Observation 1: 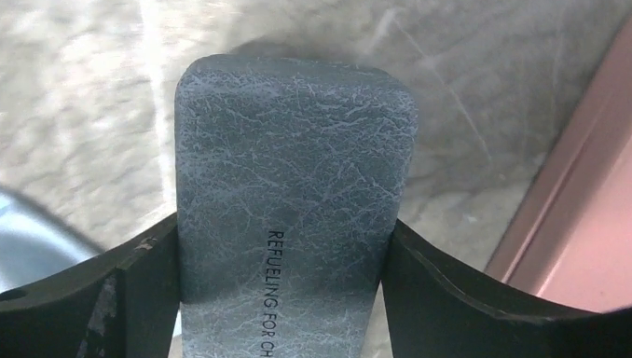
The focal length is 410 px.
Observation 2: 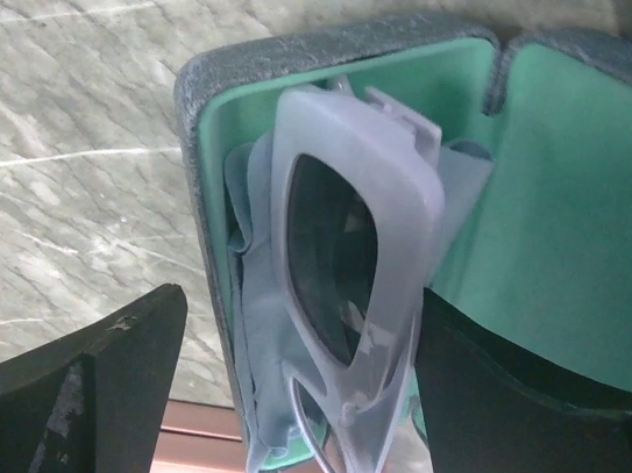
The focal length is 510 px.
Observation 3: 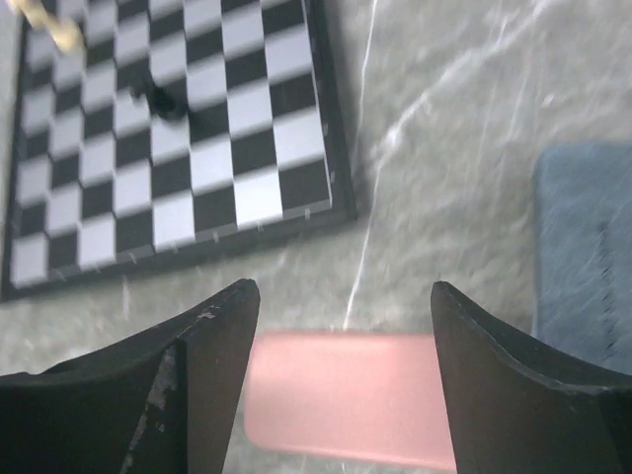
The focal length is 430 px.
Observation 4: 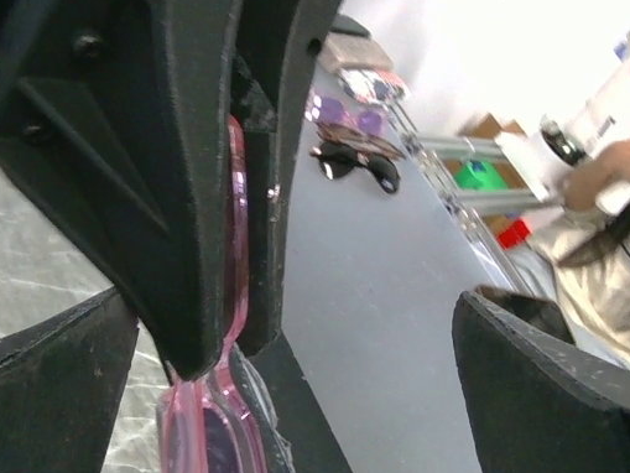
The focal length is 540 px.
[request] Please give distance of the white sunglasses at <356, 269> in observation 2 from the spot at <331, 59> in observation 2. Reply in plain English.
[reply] Estimated: 44 mm.
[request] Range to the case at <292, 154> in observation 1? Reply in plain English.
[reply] It's 107 mm away.
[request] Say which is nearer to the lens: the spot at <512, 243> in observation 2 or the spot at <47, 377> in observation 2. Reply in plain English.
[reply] It's the spot at <47, 377> in observation 2.
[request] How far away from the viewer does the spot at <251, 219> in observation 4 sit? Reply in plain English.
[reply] Approximately 135 mm.
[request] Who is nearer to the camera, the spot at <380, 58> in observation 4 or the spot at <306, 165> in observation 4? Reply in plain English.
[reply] Looks like the spot at <306, 165> in observation 4.
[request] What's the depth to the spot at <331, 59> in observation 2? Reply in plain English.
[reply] I'd say 94 mm.
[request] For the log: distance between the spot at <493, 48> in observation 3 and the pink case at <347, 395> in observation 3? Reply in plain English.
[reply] My estimate is 248 mm.
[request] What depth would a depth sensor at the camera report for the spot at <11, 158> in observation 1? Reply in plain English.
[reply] Looks like 161 mm.
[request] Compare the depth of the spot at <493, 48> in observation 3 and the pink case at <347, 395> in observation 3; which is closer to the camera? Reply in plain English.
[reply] It looks like the pink case at <347, 395> in observation 3 is nearer.
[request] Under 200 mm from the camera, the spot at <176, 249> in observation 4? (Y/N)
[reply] Y
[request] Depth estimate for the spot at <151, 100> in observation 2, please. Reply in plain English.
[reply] 133 mm.
